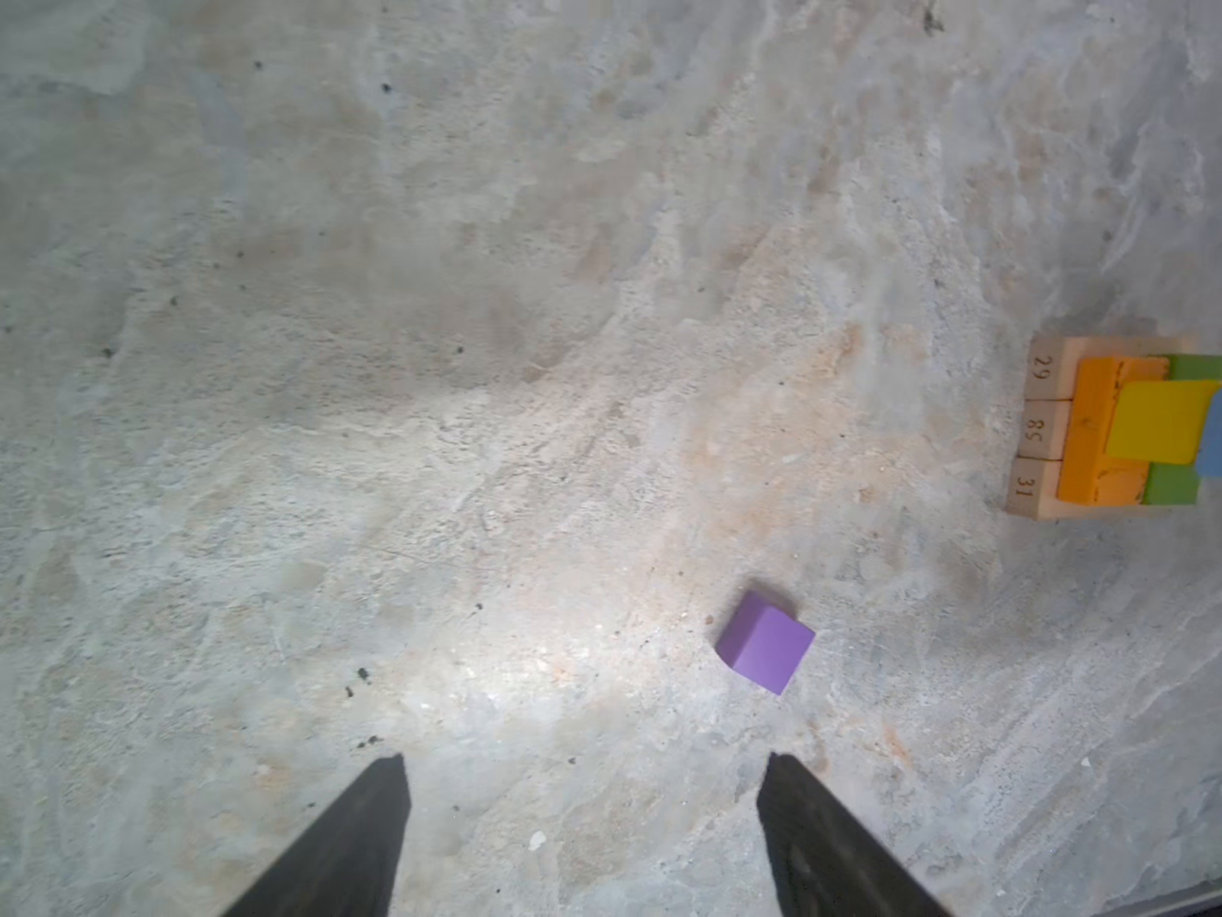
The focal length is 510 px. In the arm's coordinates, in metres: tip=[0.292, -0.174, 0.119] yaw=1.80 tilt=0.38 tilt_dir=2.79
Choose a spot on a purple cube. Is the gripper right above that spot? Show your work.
Purple cube: pixel (766, 641)
Where the gripper would land: (519, 580)
Gap right in the picture ≈ 0.102 m
Gap up in the picture ≈ -0.027 m
Picture right, in the arm's axes = (cos(yaw), sin(yaw)) = (cos(1.80), sin(1.80)) = (-0.227, 0.974)
Picture up, in the arm's axes = (-sin(yaw), cos(yaw)) = (-0.974, -0.227)
Move = gap right × picture right + gap up × picture up = 0.102 × (-0.227, 0.974) + (-0.027) × (-0.974, -0.227) = (0.003, 0.105) m
New position = tip + move = (0.292, -0.174) + (0.003, 0.105) = (0.295, -0.069) m
Distance to move = √(0.003² + 0.105²) = 0.105 m
Lined up (within 0.02 m)? 0.105 ≥ 0.02, so no
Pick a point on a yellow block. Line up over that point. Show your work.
Yellow block: pixel (1158, 422)
Where the gripper would land: (519, 580)
Gap right in the picture ≈ 0.243 m
Gap up in the picture ≈ 0.058 m
Picture right, in the arm's axes = (cos(yaw), sin(yaw)) = (cos(1.80), sin(1.80)) = (-0.227, 0.974)
Picture up, in the arm's axes = (-sin(yaw), cos(yaw)) = (-0.974, -0.227)
Move = gap right × picture right + gap up × picture up = 0.243 × (-0.227, 0.974) + 0.058 × (-0.974, -0.227) = (-0.112, 0.224) m
New position = tip + move = (0.292, -0.174) + (-0.112, 0.224) = (0.180, 0.050) m
Distance to move = √((-0.112)² + 0.224²) = 0.250 m
Lined up before moving (within 0.02 m)? 0.250 ≥ 0.02, so no
